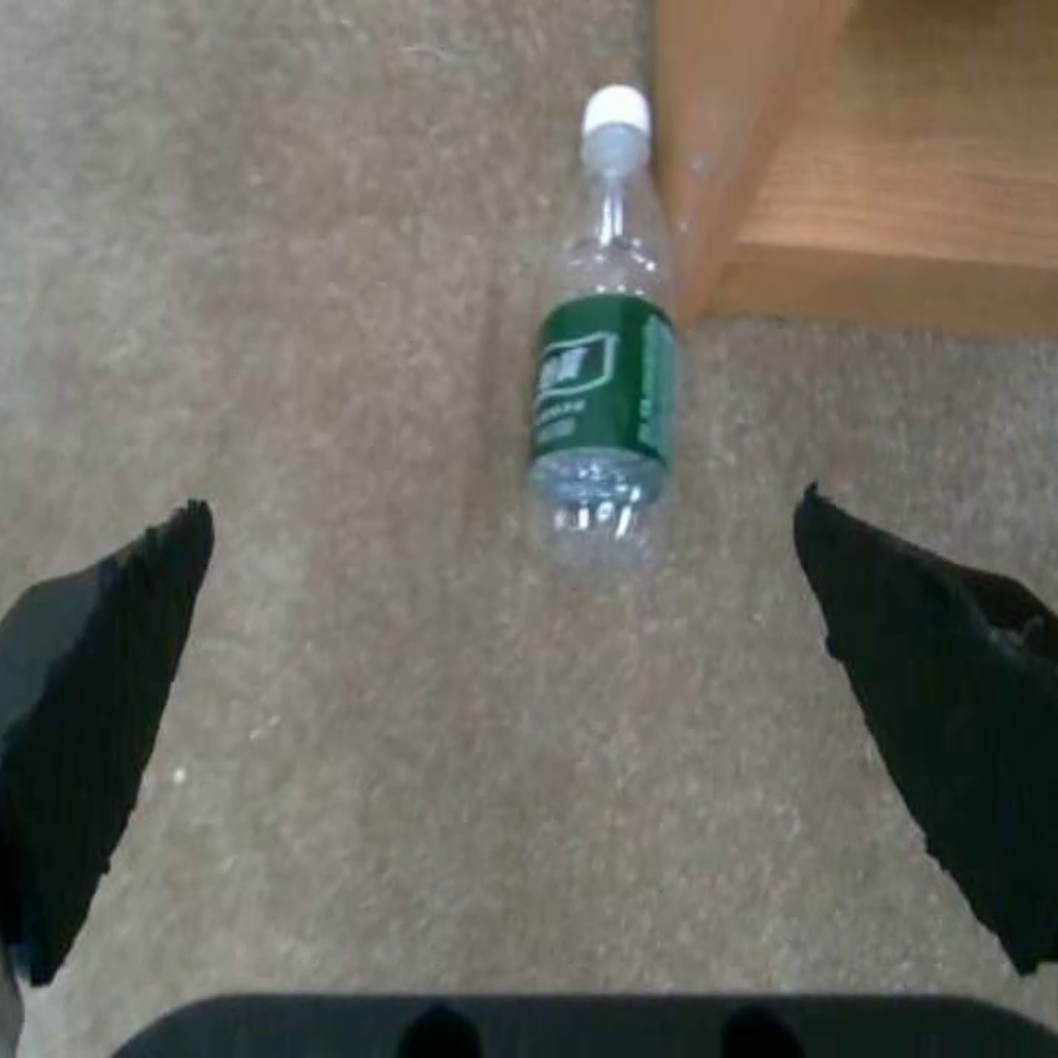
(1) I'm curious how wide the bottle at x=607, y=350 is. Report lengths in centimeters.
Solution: 5.8 centimeters
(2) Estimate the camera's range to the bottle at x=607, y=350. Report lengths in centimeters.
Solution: 31.1 centimeters
